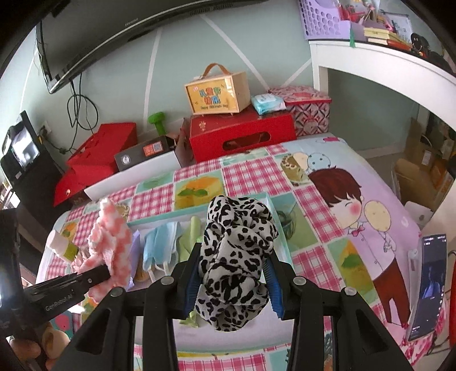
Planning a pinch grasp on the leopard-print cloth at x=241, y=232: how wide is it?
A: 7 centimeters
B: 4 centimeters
B: 4 centimeters
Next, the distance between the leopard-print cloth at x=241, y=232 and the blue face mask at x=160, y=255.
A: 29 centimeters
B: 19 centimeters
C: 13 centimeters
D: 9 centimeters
B: 19 centimeters
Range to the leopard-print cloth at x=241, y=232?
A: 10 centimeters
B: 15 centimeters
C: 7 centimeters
A: 10 centimeters
